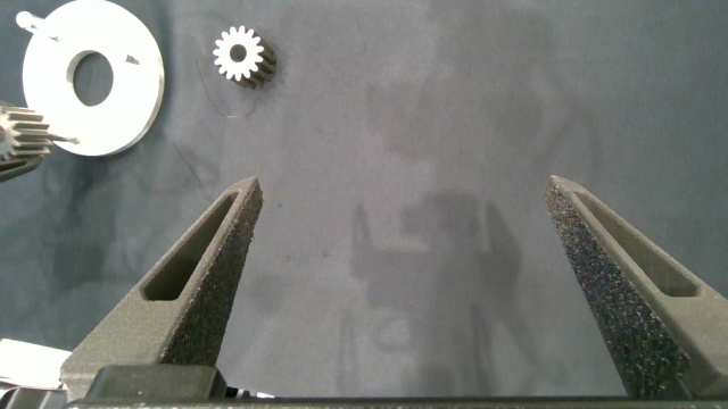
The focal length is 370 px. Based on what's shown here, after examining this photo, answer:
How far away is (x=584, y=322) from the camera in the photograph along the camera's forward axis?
27.5 centimetres

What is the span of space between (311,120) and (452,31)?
0.131 m

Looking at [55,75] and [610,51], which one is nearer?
[610,51]

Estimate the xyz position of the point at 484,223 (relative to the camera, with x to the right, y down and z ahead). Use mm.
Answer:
(89, 14, 285)

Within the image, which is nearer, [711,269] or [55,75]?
[711,269]

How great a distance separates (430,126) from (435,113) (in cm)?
1.1

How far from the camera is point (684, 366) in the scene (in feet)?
0.223

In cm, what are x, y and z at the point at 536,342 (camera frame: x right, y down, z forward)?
(12.8, 10.5, 28.1)

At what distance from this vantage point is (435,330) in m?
0.294

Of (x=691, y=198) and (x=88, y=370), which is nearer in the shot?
(x=88, y=370)

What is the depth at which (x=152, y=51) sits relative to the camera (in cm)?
31.9

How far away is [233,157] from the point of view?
1.043 feet

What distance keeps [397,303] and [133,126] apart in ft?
0.902

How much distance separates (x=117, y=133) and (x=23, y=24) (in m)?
0.124

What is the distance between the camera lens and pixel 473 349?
289 mm

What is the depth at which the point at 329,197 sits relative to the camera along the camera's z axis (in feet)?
1.000

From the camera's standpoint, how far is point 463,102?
0.931 feet
